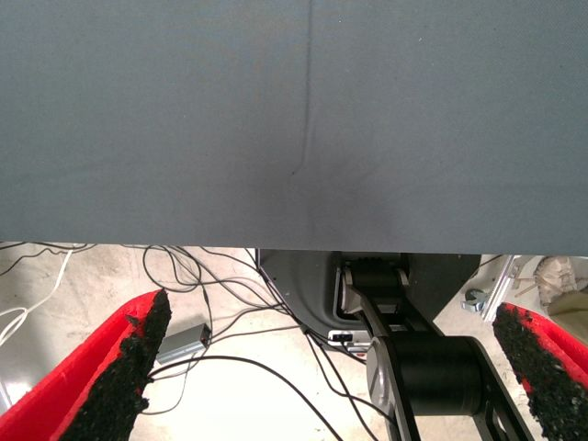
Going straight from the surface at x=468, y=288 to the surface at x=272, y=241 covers 131.0 centimetres.
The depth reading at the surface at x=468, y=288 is 138.7 centimetres.
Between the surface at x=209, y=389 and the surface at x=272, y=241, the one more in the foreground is the surface at x=272, y=241.
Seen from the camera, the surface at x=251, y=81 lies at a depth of 24.0 centimetres.
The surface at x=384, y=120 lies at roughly 25.4 centimetres from the camera.
